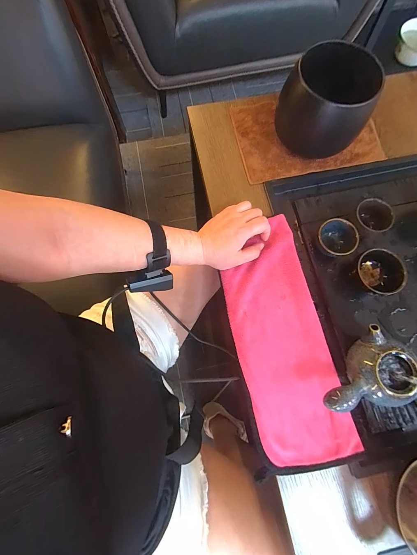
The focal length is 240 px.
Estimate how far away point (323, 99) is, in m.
0.333
